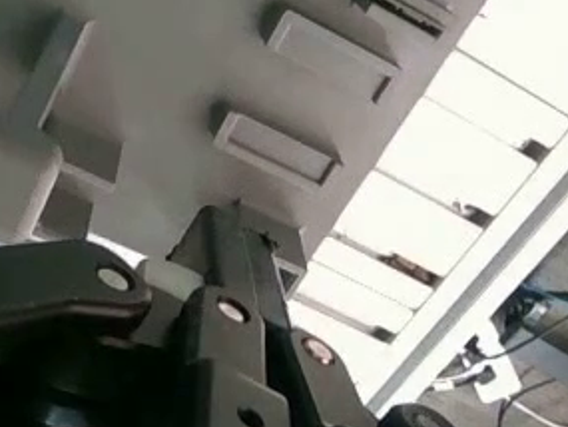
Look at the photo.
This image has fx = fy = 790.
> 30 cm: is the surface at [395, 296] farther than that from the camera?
Yes.
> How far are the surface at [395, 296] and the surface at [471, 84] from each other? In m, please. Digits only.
0.113
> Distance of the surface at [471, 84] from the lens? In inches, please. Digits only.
14.6
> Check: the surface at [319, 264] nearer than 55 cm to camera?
Yes.
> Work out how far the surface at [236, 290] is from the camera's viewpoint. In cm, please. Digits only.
13.8
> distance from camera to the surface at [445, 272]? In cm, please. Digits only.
41.7
